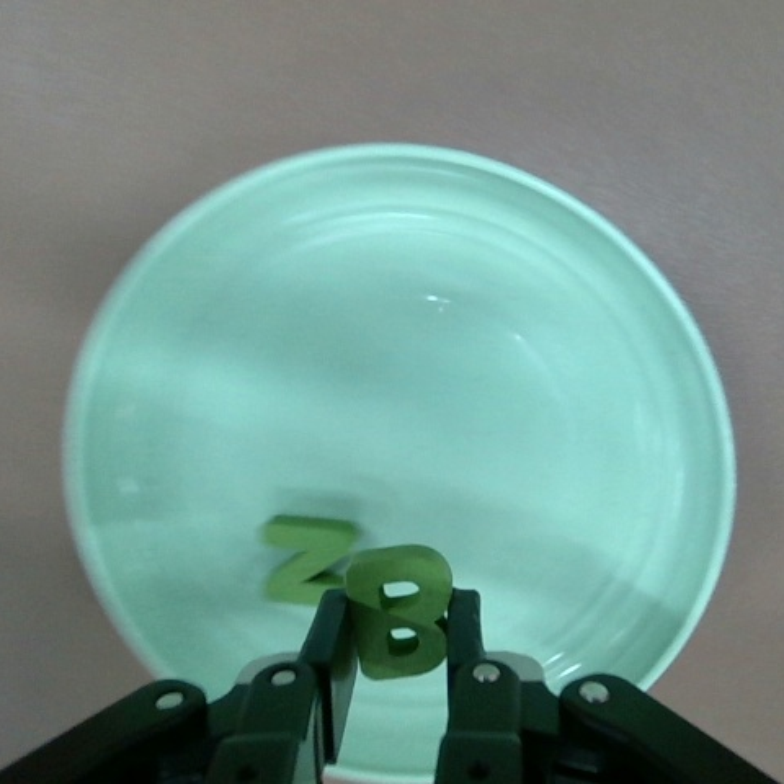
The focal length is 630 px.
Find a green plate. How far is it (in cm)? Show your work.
Position in the image: (396, 338)
Endpoints: (68, 426), (726, 411)
Size in pixels = sqrt((726 - 68)^2 + (426 - 411)^2) = 658 px
True size: about 19.5 cm
Depth = focal length * true size / size in pixels = 630 * 19.5 / 658 = 18.7 cm
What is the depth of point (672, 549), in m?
0.197
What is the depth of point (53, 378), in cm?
21.5
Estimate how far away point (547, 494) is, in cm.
20.6
